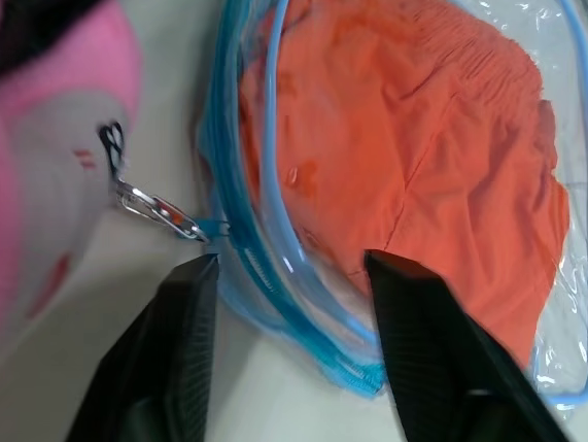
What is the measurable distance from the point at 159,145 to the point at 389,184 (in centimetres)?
8.5

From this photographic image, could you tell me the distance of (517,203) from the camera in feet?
0.63

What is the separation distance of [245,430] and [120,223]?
0.238 ft

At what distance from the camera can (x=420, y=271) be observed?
3.39 inches

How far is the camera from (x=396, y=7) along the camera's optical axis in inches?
7.65

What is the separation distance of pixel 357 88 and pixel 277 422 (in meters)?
0.13

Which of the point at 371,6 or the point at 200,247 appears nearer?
the point at 200,247

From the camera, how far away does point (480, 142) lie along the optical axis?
0.636ft

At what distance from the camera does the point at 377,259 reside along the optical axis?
100 mm

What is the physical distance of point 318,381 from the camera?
137 mm

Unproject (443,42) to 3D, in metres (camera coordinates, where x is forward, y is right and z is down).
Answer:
(0.200, 0.072, -0.086)

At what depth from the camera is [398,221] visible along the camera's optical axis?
15.3 centimetres

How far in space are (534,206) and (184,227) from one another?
164 millimetres

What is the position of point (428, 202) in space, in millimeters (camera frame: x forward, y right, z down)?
(165, 54, -7)

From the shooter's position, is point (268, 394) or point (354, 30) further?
point (354, 30)

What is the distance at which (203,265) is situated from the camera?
94 millimetres

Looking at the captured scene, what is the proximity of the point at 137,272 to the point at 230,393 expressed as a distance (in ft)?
0.15

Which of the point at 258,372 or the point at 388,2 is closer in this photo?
the point at 258,372

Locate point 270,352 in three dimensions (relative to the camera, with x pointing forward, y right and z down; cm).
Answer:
(13.2, -0.8, 4.4)

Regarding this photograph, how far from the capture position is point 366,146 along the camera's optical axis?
0.16 m

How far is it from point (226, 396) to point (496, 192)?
0.15 metres
